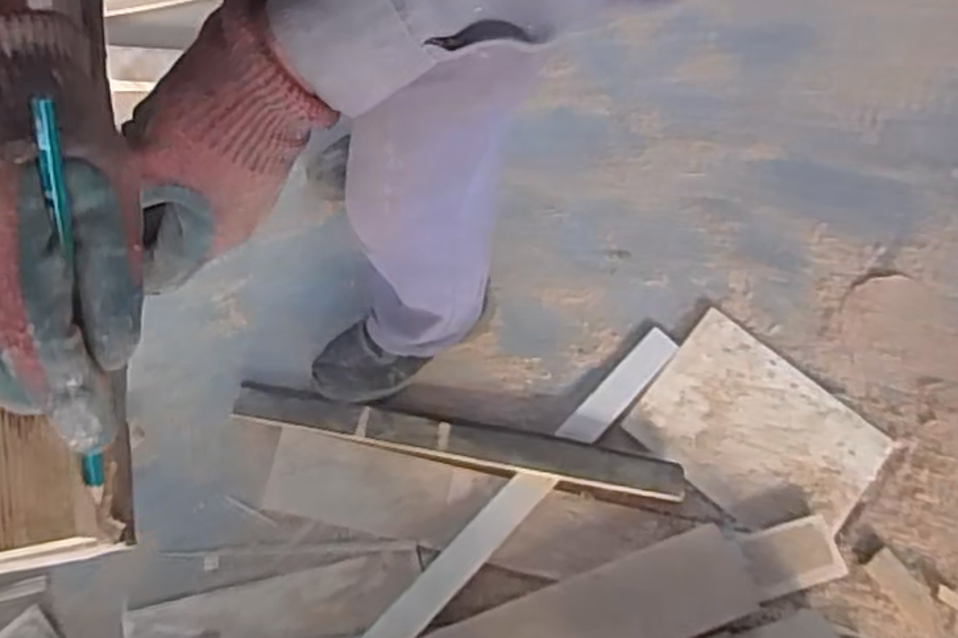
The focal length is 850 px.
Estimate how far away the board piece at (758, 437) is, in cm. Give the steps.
Edge pixels: (662, 370), (854, 512)
Real span ≈ 33.1 cm
Span in the image = √((854 - 662)² + (512 - 370)²) = 239 px
Distance from the camera = focal length × real span / span in the image = 850 × 33.1 / 239 = 117.7 cm
